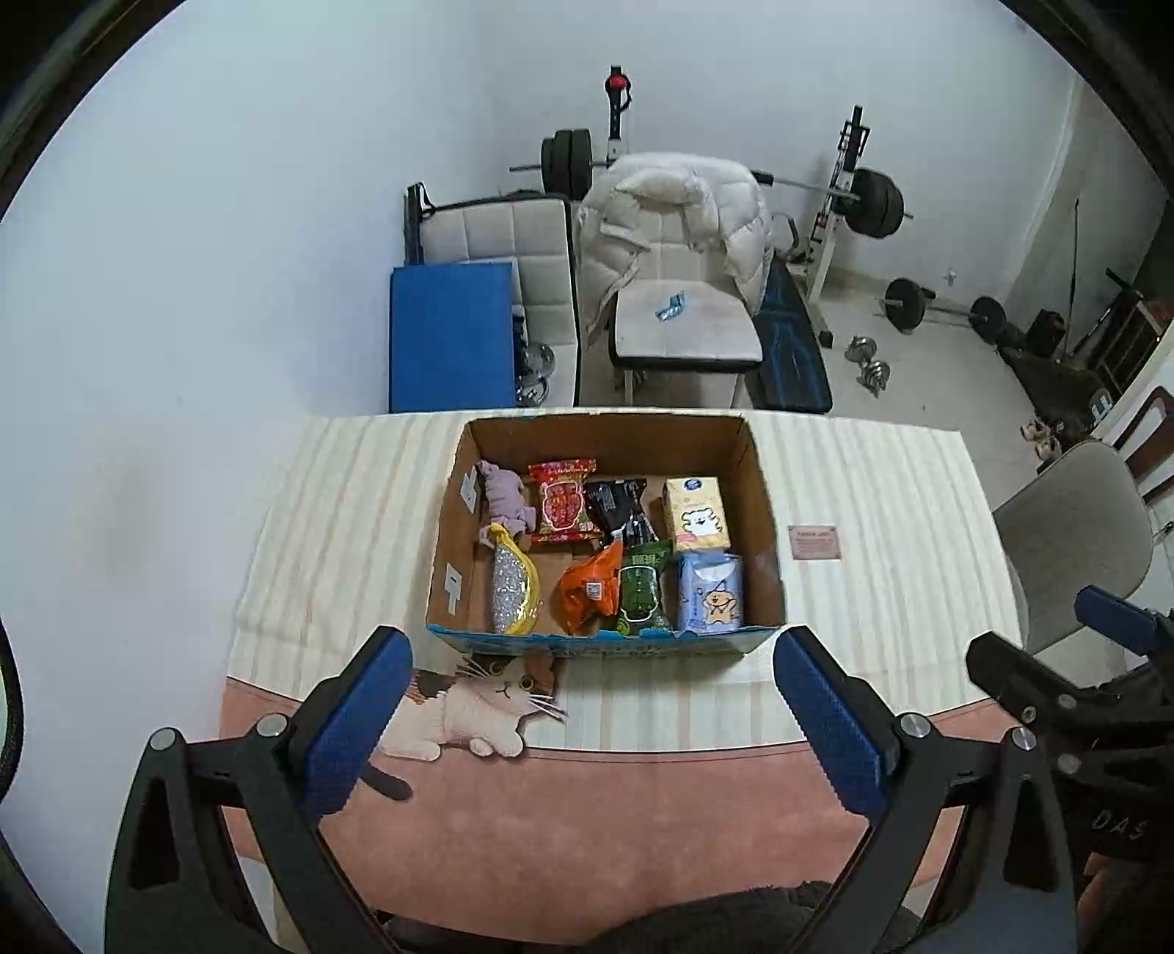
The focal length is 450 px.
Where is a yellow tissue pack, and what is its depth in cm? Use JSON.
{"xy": [696, 514], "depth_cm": 50.0}
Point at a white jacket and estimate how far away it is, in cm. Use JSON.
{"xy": [744, 227], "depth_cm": 111.4}
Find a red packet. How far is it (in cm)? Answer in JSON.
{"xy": [563, 502], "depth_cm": 53.2}
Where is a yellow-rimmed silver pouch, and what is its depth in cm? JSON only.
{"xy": [513, 591], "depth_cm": 47.1}
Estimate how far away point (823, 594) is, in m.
0.501
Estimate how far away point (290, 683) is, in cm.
45.6
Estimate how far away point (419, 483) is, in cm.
60.6
